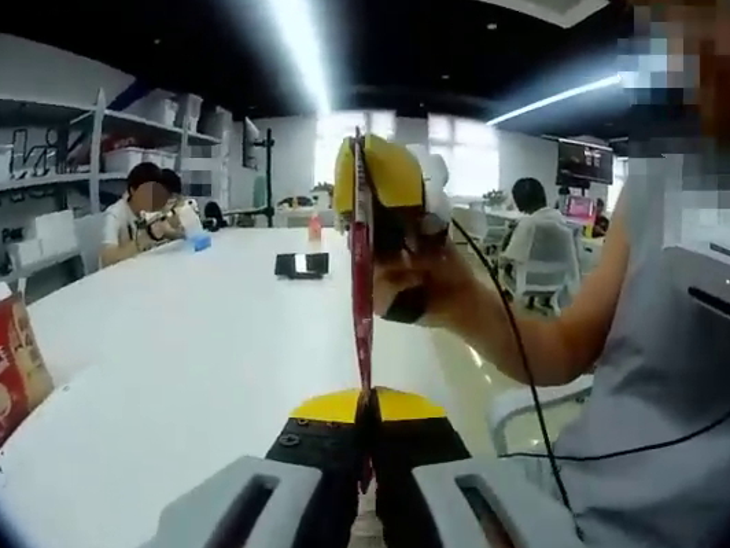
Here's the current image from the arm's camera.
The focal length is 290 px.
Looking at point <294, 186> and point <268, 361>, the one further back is point <294, 186>.
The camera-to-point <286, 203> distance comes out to 3.7 m.
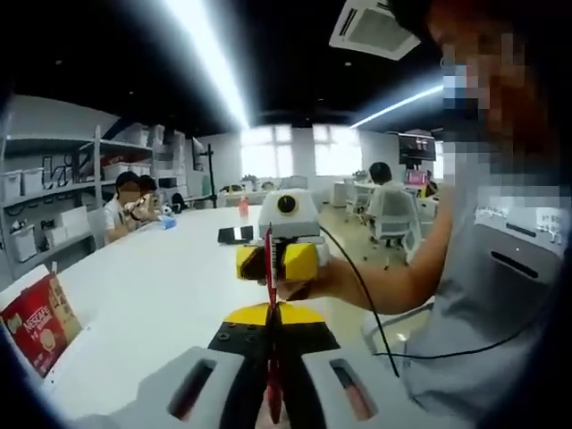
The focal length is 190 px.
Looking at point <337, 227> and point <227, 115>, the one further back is point <227, 115>.
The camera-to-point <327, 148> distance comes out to 4.7 m.
